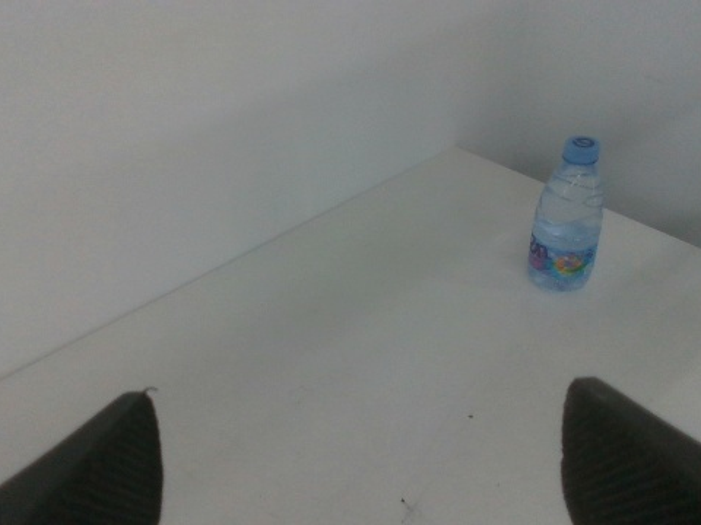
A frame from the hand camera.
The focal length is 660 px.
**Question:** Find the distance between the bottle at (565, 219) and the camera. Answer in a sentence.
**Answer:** The photo places the bottle at (565, 219) at a depth of 25.1 inches.

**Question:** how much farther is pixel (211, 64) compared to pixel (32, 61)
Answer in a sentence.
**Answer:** With pixel (32, 61) set to zero depth, pixel (211, 64) sits at 4.5 inches.

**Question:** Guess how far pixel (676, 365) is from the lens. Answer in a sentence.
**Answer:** Pixel (676, 365) is at a depth of 24.1 inches.

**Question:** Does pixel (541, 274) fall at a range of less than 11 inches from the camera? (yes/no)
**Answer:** no

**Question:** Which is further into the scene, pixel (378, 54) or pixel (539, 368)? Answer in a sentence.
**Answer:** Ranking pixel (378, 54) and pixel (539, 368) by depth, the farther comes out as pixel (378, 54).

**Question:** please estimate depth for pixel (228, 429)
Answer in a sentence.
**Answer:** The range from the camera to pixel (228, 429) is 23.5 inches.

